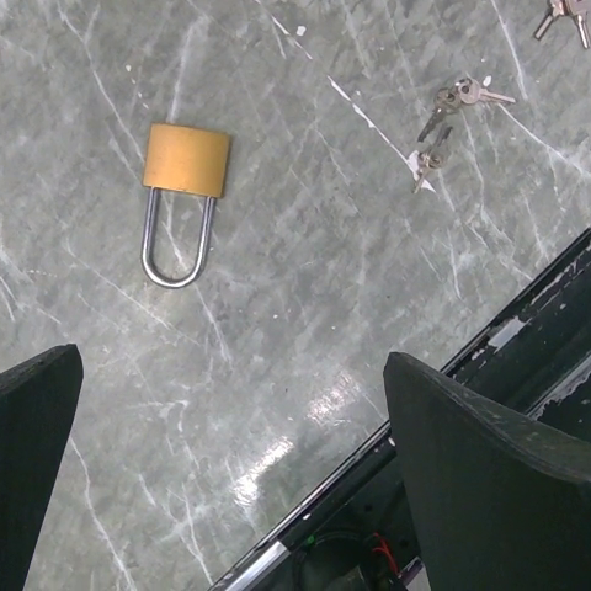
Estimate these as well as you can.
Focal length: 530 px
Suppose the brass padlock gets packed so it sits right over the key at (474, 95). In the photo, does the brass padlock move left or right?
Right.

A tool is carried from the brass padlock straight over to the key at (474, 95). Does it head right or left in the picture?
Right.

